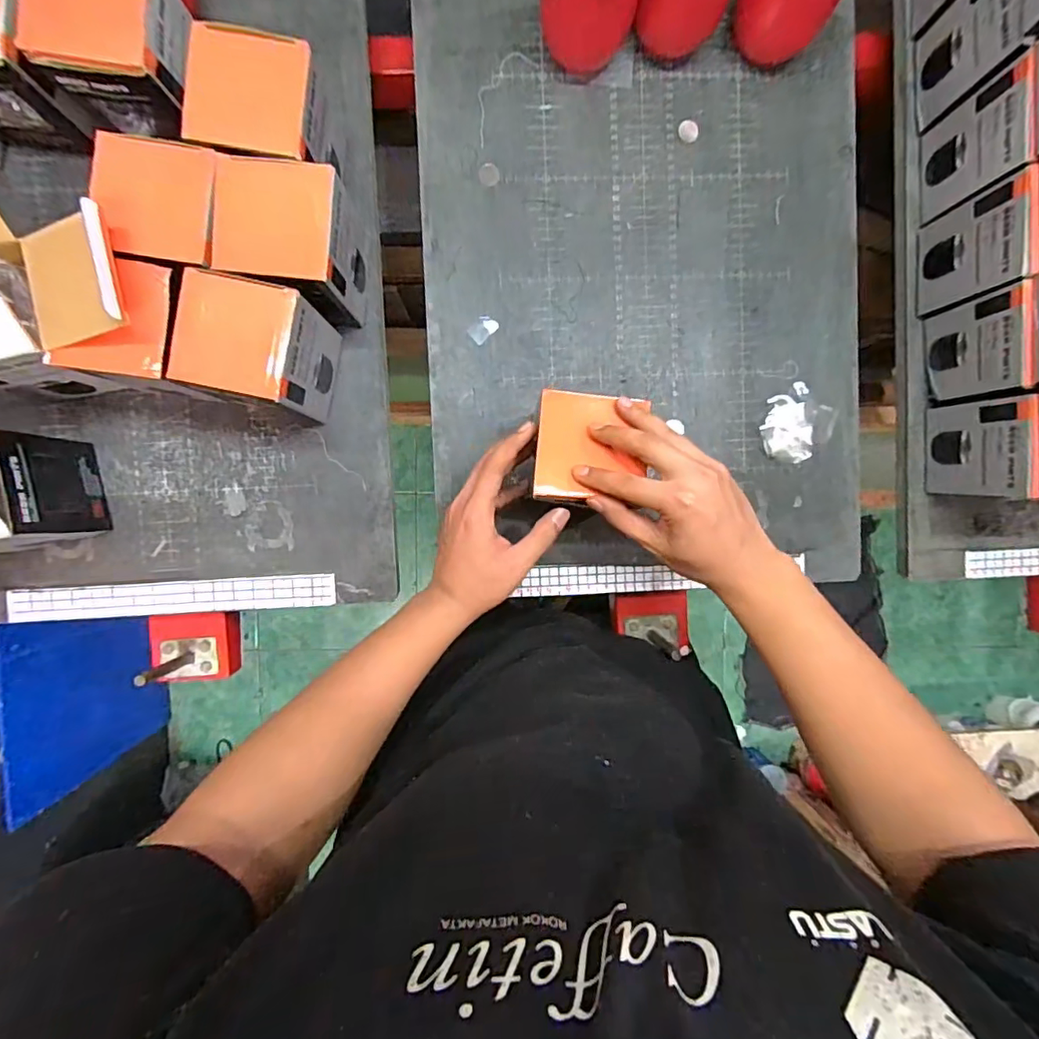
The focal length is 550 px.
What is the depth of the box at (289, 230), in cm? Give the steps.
Opposite edges: (332, 166), (333, 323)
Actual span ≈ 13.8 cm
Apparent span = √((333 − 332)² + (323 − 166)²) = 157 px
Distance from the camera = focal length × actual span / apparent span = 550 × 13.8 / 157 = 48.3 cm
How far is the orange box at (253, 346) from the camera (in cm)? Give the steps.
Opposite edges: (173, 322), (337, 364)
Actual span ≈ 15.2 cm
Apparent span = √((337 − 173)² + (364 − 322)²) = 169 px
Distance from the camera = focal length × actual span / apparent span = 550 × 15.2 / 169 = 49.5 cm
